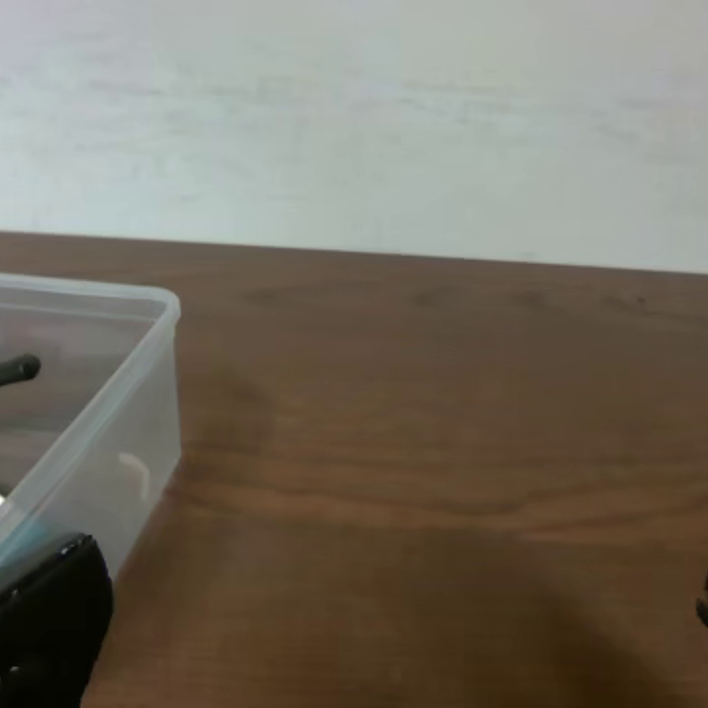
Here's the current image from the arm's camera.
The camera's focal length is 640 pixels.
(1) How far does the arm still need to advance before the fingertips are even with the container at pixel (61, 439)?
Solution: Looks like 11.9 cm.
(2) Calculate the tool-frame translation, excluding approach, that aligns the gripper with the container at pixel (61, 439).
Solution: The alignment correction needed for the container at pixel (61, 439) in the gripper frame is 11.9 cm left and 5.1 cm down.
